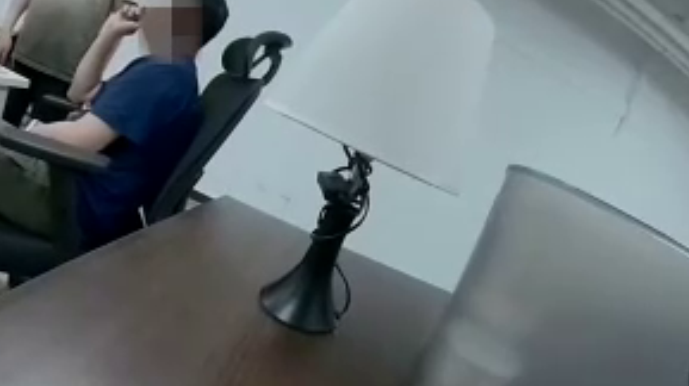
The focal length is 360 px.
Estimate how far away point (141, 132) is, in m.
0.736
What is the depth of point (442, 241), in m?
2.826
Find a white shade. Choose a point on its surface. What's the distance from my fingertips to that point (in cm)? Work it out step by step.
Where the fingertips would meet: at (418, 385), depth ≈ 11.0 cm
White shade: at (387, 82), depth ≈ 26.6 cm
Ahead = object depth − fingertip depth = 26.6 − 11.0 = 15.6 cm
Right of the fingertips ≈ -1.3 cm
Down from the fingertips ≈ -16.0 cm
Total distance = √(ahead² + right² + down²) = √(15.6² + (-1.3)² + (-16.0)²) = 22.4 cm
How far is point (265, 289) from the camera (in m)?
0.381
